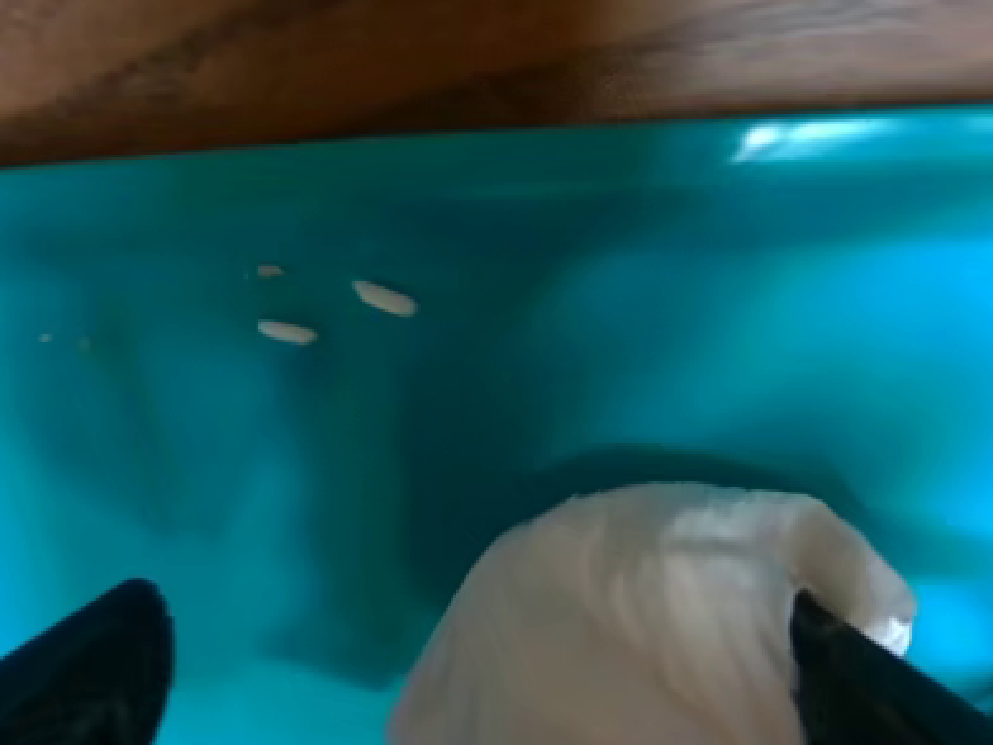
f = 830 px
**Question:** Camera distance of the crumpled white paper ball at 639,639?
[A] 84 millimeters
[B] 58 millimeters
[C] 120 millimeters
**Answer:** [A] 84 millimeters

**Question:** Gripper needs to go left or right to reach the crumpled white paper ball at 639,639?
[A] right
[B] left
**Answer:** [A] right

